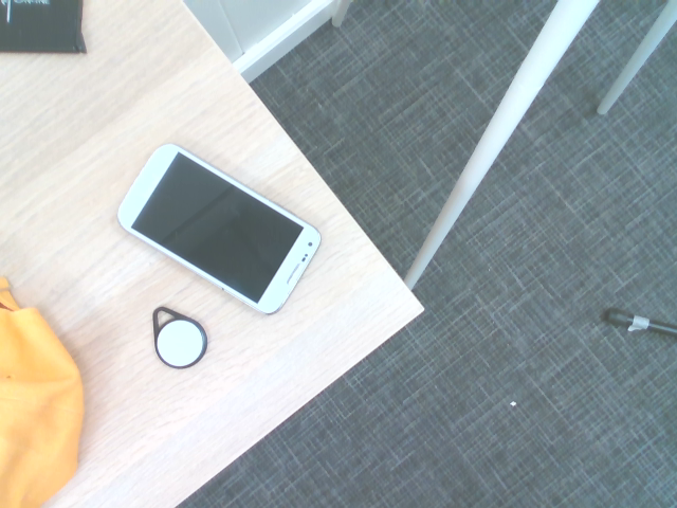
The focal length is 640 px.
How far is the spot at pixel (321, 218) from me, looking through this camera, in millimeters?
450 millimeters
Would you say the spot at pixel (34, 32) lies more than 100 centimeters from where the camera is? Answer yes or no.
No
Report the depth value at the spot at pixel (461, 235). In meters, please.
1.160 meters
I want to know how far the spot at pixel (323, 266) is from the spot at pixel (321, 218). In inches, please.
1.3 inches
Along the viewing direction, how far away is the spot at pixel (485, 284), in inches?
45.5 inches
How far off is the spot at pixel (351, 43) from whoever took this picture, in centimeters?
120.5 centimeters
